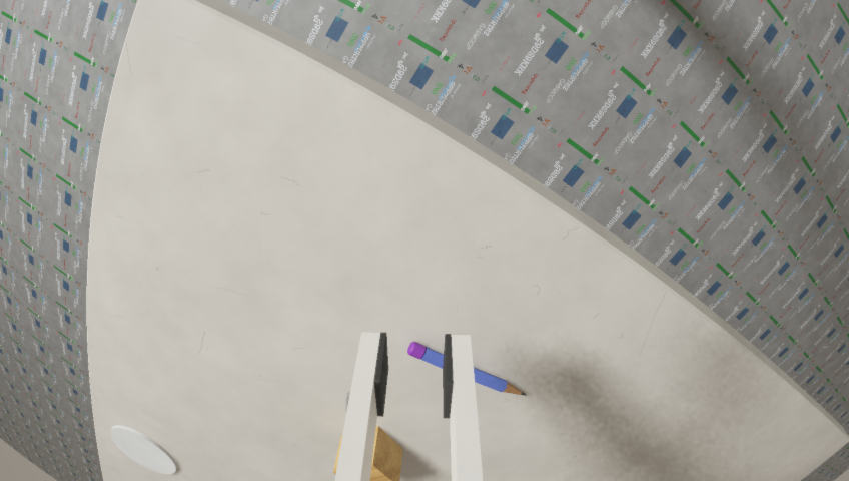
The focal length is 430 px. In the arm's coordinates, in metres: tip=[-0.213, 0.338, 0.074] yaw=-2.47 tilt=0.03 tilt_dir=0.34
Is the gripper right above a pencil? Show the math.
Pencil: at (479, 374)
Going straight down, the gripper lands at: (424, 248)
Error right in the picture ≈ 0.037 m
Error up in the picture ≈ -0.091 m
Picture right, in the arm's axes = (cos(yaw), sin(yaw)) = (cos(-2.47), sin(-2.47)) = (-0.783, -0.622)
Picture up, in the arm's axes = (-sin(yaw), cos(yaw)) = (0.622, -0.783)
Move = error right × picture right + error up × picture up = 0.037 × (-0.783, -0.622) + (-0.091) × (0.622, -0.783) = (-0.086, 0.048) m
Goal = tip + move = (-0.213, 0.338) + (-0.086, 0.048) = (-0.299, 0.386) m
Length of the move = √((-0.086)² + 0.048²) = 0.098 m
Lined up (within 0.02 m)? 0.098 ≥ 0.02, so no
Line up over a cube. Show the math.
Cube: at (382, 458)
Going straight down, the gripper lands at: (424, 248)
Error right in the picture ≈ -0.029 m
Error up in the picture ≈ -0.174 m
Picture right, in the arm's axes = (cos(yaw), sin(yaw)) = (cos(-2.47), sin(-2.47)) = (-0.783, -0.622)
Picture up, in the arm's axes = (-sin(yaw), cos(yaw)) = (0.622, -0.783)
Move = error right × picture right + error up × picture up = -0.029 × (-0.783, -0.622) + (-0.174) × (0.622, -0.783) = (-0.086, 0.154) m
Goal = tip + move = (-0.213, 0.338) + (-0.086, 0.154) = (-0.299, 0.492) m
Length of the move = √((-0.086)² + 0.154²) = 0.176 m
Lined up before moving (within 0.02 m)? 0.176 ≥ 0.02, so no
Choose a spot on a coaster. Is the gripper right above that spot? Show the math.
Coaster: at (143, 449)
Going straight down, the gripper lands at: (424, 248)
Error right in the picture ≈ -0.319 m
Error up in the picture ≈ -0.282 m
Picture right, in the arm's axes = (cos(yaw), sin(yaw)) = (cos(-2.47), sin(-2.47)) = (-0.783, -0.622)
Picture up, in the arm's axes = (-sin(yaw), cos(yaw)) = (0.622, -0.783)
Move = error right × picture right + error up × picture up = -0.319 × (-0.783, -0.622) + (-0.282) × (0.622, -0.783) = (0.074, 0.419) m
Goal = tip + move = (-0.213, 0.338) + (0.074, 0.419) = (-0.139, 0.757) m
Length of the move = √(0.074² + 0.419²) = 0.425 m
Lined up (within 0.02 m)? 0.425 ≥ 0.02, so no
